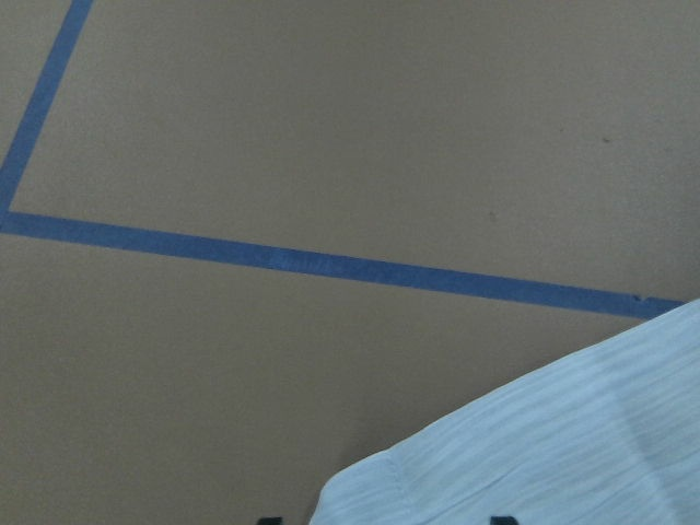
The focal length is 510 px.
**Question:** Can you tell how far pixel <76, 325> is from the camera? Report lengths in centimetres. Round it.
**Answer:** 19 centimetres

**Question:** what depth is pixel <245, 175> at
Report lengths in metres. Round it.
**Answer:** 0.22 metres

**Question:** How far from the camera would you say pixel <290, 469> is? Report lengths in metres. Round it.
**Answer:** 0.18 metres

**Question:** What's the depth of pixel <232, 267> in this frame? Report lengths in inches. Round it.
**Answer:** 8 inches

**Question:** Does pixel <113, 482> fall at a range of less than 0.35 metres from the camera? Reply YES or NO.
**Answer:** YES

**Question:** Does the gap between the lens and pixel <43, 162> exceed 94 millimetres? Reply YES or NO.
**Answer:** YES

